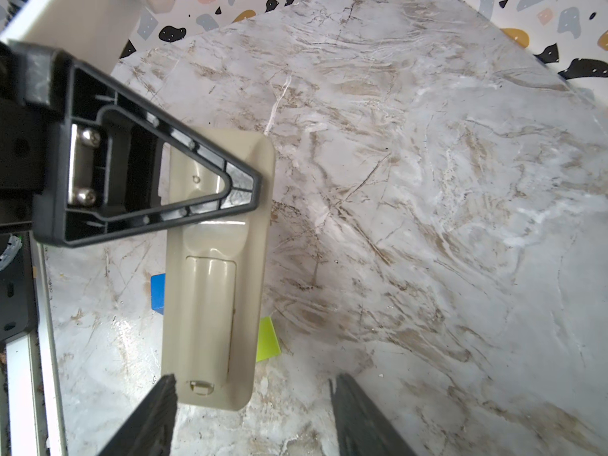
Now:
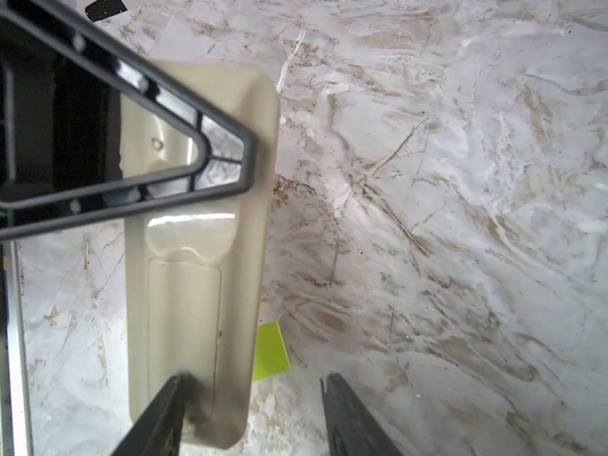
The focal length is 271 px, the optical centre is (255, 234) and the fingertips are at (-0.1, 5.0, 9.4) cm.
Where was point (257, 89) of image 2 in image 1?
[261, 144]
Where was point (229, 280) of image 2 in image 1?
[241, 272]
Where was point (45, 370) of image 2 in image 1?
[73, 362]
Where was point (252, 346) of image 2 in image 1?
[257, 325]
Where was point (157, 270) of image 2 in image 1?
[191, 264]
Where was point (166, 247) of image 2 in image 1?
[198, 247]
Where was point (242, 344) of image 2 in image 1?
[250, 322]
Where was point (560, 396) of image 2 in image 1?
[487, 372]
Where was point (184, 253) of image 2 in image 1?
[210, 252]
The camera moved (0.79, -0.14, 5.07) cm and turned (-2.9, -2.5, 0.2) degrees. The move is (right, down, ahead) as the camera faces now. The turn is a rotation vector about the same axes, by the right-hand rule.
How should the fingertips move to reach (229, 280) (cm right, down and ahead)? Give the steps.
Same point in image 1: (241, 272)
Lens distortion: small
With the camera's turn undone = (241, 272) rotated by (2.9, 2.5, -0.2) degrees = (253, 258)
Disparity in x = 253 − 229 = 24 px
Pixels from centre = 253 − 255 = -2 px
Depth = (focal length × move right − pixels from centre × move ahead) ÷ disparity = (271 × 0.79 − (-2) × 5.07) ÷ 24 = (214.09 − (-10.14)) ÷ 24 = 224.23 ÷ 24 = 9.3 cm
Right of the camera = (x − centre x) × depth ÷ focal length = (229 − 255) × 9.3 ÷ 271 = -0.9 cm
Down from the camera = (y − centre y) × depth ÷ focal length = (280 − 234) × 9.3 ÷ 271 = 1.6 cm
Offset = (right, down, depth) − fingertips = (-0.9, 1.6, 9.3) − (-0.1, 5.0, 9.4) = (-0.8, -3.4, -0.1) cm
Between the fingers? no
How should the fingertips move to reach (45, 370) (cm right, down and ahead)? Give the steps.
Same point in image 1: (73, 362)
Lens distortion: small
With the camera's turn undone = (73, 362) rotated by (2.9, 2.5, -0.2) degrees = (94, 343)
Disparity in x = 94 − 45 = 49 px
Pixels from centre = 94 − 255 = -161 px
Depth = (focal length × move right − pixels from centre × move ahead) ÷ disparity = (271 × 0.79 − (-161) × 5.07) ÷ 49 = (214.09 − (-816.27)) ÷ 49 = 1030.36 ÷ 49 = 21.0 cm
Right of the camera ≈ -16.3 cm
Down from the camera ≈ 9.9 cm
Offset = (right, down, depth) − fingertips = (-16.3, 9.9, 21.0) − (-0.1, 5.0, 9.4) = (-16.2, 4.9, 11.6) cm
Between the fingers? no
